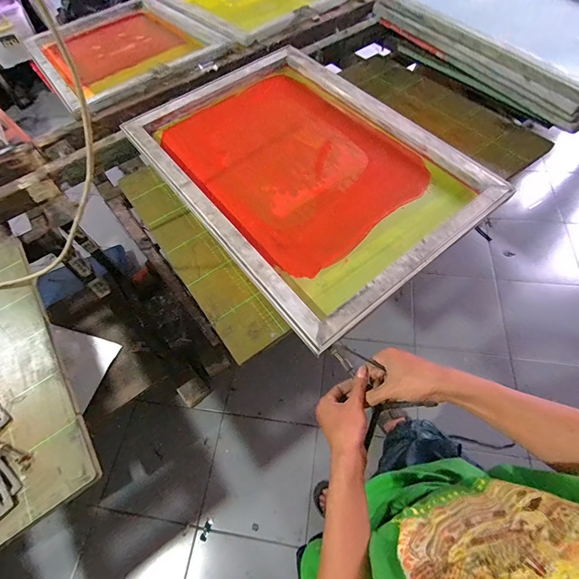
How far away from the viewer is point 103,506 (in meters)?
1.32

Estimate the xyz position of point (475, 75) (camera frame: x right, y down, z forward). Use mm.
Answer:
(539, -620, 966)

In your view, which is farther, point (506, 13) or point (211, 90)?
point (506, 13)

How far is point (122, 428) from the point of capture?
1.38 metres

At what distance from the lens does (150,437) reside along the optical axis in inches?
55.84

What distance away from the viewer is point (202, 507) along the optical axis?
4.330ft

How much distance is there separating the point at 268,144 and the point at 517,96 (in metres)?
0.68

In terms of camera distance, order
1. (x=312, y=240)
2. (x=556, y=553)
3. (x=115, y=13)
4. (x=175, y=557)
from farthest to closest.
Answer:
(x=115, y=13)
(x=175, y=557)
(x=312, y=240)
(x=556, y=553)

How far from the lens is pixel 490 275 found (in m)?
1.82

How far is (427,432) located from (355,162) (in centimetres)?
63.3

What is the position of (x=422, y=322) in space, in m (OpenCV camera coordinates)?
(0.666, 0.162, 1.674)

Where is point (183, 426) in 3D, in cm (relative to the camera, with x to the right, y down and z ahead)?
(-45.9, 59.3, 145.2)

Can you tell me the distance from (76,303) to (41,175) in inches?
28.65

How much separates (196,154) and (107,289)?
1.743 ft

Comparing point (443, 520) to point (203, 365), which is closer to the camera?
point (443, 520)

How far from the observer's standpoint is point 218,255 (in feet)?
2.31

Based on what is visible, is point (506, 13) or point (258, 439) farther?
point (258, 439)

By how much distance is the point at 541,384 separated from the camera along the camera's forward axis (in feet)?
5.24

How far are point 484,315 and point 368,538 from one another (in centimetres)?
165.2

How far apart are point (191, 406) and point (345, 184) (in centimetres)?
119.6

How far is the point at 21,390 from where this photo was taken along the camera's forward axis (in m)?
0.59

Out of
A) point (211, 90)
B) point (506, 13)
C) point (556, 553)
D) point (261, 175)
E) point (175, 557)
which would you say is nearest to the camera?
point (556, 553)

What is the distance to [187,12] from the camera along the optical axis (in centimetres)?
128.9
